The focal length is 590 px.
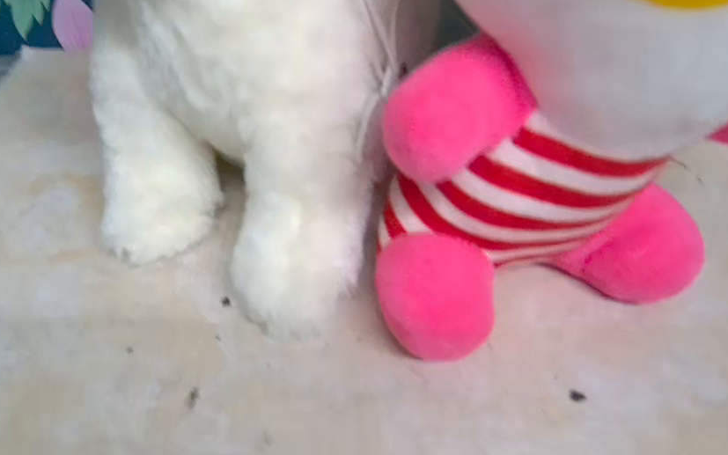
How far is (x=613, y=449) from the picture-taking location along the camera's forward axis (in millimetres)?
197

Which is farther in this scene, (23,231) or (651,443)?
(23,231)

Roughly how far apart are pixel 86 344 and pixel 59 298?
0.03 meters

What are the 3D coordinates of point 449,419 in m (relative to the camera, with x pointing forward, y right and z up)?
(0.199, 0.026, -0.060)

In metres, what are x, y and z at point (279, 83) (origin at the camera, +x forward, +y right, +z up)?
(0.185, -0.027, 0.040)

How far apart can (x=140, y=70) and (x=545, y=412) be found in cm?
17.5

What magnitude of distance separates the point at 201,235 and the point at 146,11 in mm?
92

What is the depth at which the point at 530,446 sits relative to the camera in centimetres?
19.5

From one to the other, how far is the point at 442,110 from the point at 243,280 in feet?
0.30

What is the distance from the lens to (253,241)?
0.21m

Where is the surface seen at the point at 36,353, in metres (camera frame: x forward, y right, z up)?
(0.204, -0.127, -0.045)

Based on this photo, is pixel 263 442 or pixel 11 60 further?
pixel 11 60

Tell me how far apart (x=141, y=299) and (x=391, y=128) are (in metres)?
0.12

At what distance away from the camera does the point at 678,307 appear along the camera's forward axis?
9.69 inches

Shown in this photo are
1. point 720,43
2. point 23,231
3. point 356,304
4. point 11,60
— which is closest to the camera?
point 720,43

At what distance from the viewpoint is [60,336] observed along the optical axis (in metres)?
0.21

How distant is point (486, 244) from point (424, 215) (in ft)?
0.07

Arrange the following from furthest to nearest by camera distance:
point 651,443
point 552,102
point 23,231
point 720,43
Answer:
point 23,231 > point 651,443 > point 552,102 > point 720,43

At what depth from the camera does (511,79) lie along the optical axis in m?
0.17

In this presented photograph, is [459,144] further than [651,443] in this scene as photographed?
No

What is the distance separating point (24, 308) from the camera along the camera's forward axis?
0.22 m

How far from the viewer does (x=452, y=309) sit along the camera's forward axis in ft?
0.65

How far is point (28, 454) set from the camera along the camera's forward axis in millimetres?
173
